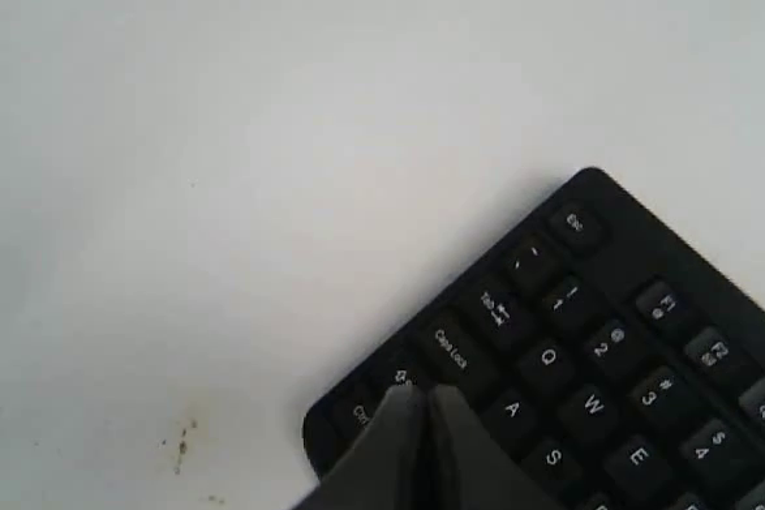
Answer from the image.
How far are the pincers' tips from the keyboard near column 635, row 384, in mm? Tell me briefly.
About 91 millimetres from the keyboard.

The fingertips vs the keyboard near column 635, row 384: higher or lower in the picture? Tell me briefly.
In the picture, the fingertips appear lower than the keyboard near column 635, row 384.

